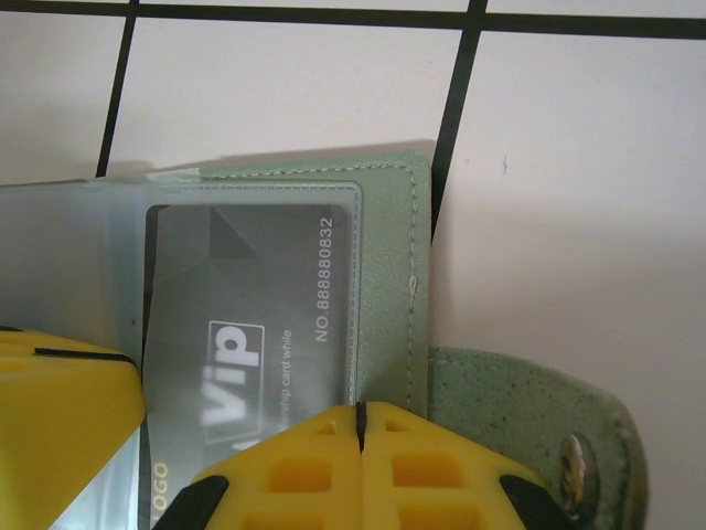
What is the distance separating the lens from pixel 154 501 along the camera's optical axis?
0.356 feet

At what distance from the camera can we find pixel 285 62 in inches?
4.29

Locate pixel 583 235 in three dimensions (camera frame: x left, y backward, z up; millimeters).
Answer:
(-45, -85, 7)

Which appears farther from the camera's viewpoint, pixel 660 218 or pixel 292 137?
pixel 292 137

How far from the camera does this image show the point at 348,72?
103 mm

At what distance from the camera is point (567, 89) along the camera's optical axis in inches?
3.42

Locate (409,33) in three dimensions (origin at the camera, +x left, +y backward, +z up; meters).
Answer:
(-0.013, -0.098, 0.054)

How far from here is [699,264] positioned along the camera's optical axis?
3.10 inches

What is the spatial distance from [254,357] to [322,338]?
0.68 inches

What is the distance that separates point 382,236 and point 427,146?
23 millimetres

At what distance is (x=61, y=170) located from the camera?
13.5cm

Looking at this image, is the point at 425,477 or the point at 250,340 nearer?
the point at 425,477

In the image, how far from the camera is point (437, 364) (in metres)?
0.09

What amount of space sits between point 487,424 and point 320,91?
0.276ft

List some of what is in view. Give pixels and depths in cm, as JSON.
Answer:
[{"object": "open card holder", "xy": [392, 276], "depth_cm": 9.3}]

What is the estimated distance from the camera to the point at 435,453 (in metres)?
0.07

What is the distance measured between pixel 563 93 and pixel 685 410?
0.06 m

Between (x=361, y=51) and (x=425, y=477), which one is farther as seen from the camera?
(x=361, y=51)
